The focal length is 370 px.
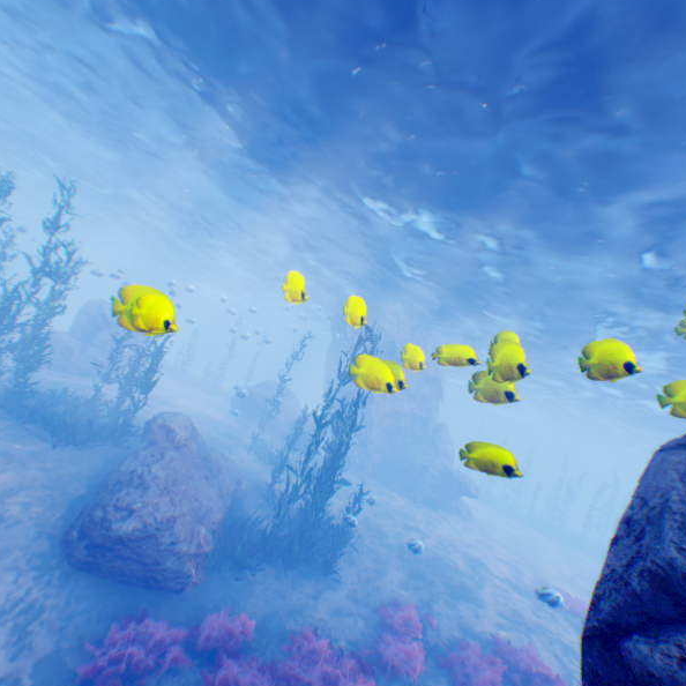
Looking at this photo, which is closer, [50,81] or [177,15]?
[177,15]

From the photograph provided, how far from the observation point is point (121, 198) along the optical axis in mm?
30510

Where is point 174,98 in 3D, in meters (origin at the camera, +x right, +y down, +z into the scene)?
(-6.33, -9.21, 14.31)

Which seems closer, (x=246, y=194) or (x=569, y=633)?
(x=569, y=633)

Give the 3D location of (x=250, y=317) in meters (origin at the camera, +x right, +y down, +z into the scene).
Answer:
(-19.84, -5.51, 79.83)

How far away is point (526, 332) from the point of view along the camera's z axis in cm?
2273

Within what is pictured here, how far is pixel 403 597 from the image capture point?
484 inches

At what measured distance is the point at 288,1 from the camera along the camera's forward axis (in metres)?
8.78

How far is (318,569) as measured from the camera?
12.7m

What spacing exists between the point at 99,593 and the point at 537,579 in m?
19.3

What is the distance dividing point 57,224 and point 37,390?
20.8 ft

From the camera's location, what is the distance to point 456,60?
844 centimetres

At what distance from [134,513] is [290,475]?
1067 cm

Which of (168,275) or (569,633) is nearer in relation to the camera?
(569,633)

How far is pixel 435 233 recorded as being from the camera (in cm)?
1595

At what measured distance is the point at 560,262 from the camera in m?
14.2

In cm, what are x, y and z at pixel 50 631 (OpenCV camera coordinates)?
(-596, 588, 748)

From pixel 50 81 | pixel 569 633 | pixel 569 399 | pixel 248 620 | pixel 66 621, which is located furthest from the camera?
pixel 569 399

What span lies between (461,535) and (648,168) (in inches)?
764

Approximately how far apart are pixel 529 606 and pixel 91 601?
1486 cm

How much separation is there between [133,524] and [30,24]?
17445mm

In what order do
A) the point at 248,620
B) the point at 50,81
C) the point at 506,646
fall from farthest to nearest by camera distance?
1. the point at 50,81
2. the point at 506,646
3. the point at 248,620

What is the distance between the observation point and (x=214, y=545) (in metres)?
10.8
